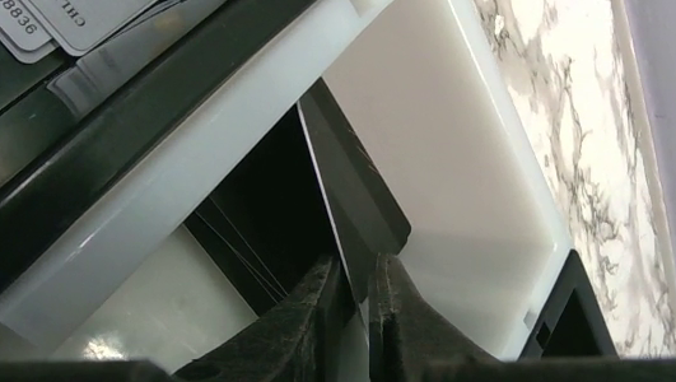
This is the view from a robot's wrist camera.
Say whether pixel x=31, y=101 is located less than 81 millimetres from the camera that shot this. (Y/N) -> N
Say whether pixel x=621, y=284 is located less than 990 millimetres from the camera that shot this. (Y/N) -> Y
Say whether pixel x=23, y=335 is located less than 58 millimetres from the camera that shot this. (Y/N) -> N
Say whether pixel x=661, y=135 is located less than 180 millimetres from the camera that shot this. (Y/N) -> N
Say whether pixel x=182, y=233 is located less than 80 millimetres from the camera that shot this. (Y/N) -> N
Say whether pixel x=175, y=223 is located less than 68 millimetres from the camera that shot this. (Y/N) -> N
